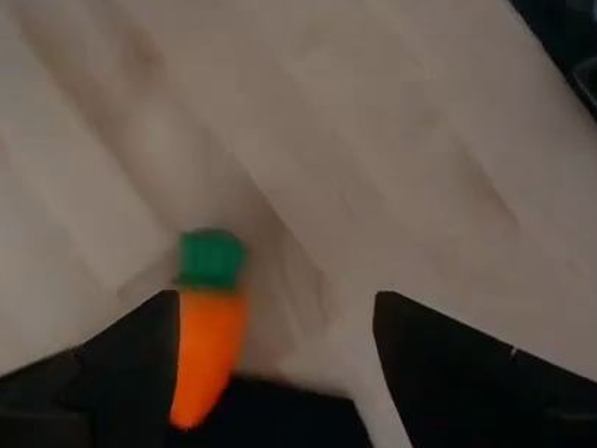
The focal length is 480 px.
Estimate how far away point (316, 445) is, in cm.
23.6
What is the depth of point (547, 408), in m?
0.058
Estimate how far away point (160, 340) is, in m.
0.084
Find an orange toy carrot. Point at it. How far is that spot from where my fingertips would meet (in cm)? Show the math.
Where the fingertips would meet: pixel (283, 316), depth ≈ 11.0 cm
Orange toy carrot: pixel (203, 331), depth ≈ 20.7 cm
Ahead = object depth − fingertip depth = 20.7 − 11.0 = 9.7 cm
Right of the fingertips ≈ -2.6 cm
Down from the fingertips ≈ 2.4 cm
Total distance = √(ahead² + right² + down²) = √(9.7² + (-2.6)² + 2.4²) = 10.3 cm
